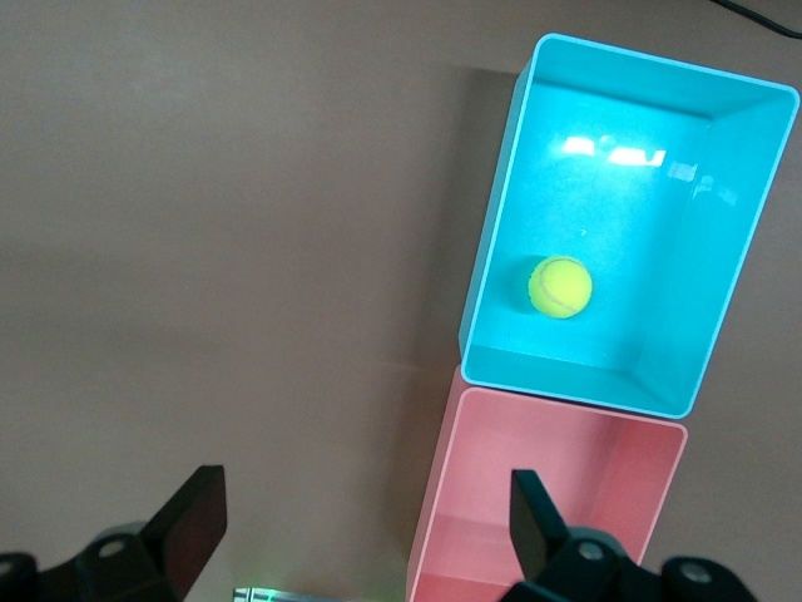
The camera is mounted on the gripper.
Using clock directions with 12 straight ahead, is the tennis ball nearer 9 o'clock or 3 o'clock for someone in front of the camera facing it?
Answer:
9 o'clock.
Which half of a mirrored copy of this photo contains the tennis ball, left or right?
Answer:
Left.
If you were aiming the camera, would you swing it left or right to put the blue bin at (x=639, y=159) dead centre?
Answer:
Right.
